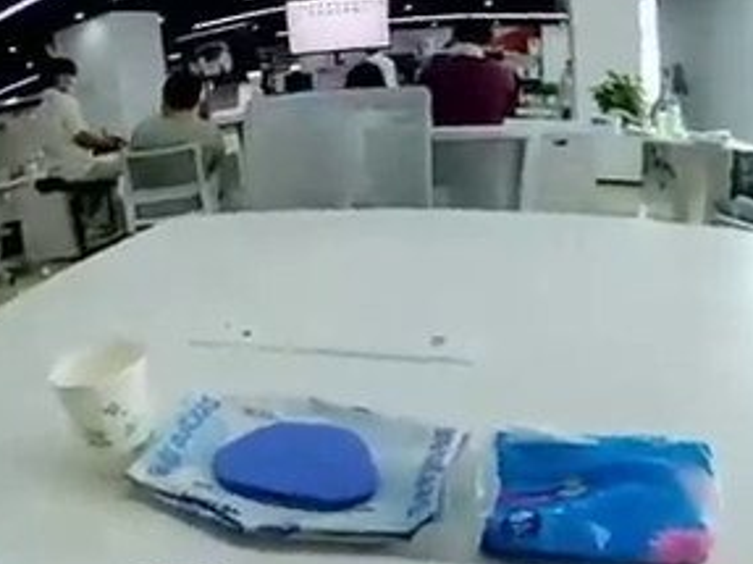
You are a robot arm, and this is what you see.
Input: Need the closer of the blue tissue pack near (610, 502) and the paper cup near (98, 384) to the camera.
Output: The blue tissue pack.
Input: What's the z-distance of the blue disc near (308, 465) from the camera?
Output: 0.365 meters.
